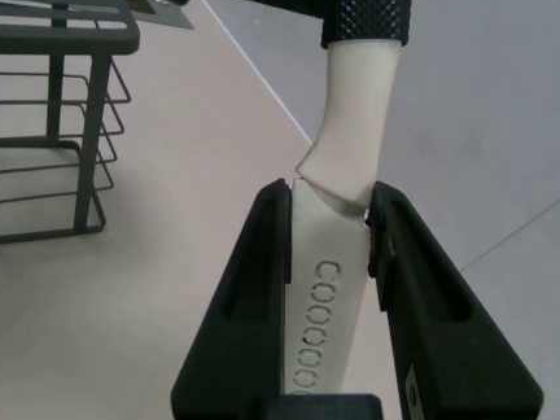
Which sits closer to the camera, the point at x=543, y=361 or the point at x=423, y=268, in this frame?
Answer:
The point at x=423, y=268.
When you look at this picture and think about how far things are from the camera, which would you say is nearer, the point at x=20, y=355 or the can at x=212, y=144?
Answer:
I don't see any can in this image.
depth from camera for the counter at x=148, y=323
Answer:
38.1cm.
